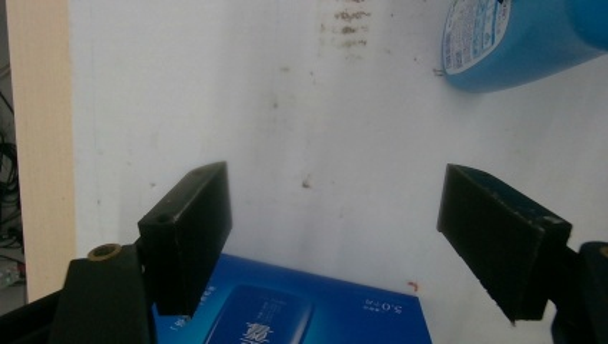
1. Which is the closer of the two, the spot at <58, 69> or the spot at <5, 237>?
spot at <58, 69>
2. the depth at the spot at <56, 217> in centimetres?
36.5
3. i need the depth for the spot at <405, 298>
Report lengths in centimetres.
27.6
4. How far away does the spot at <584, 179> sit from the point where this was shot in centimetres?
24.4
5. Between the spot at <327, 36> and the spot at <56, 217>, how far is it in centimetres?
36.9
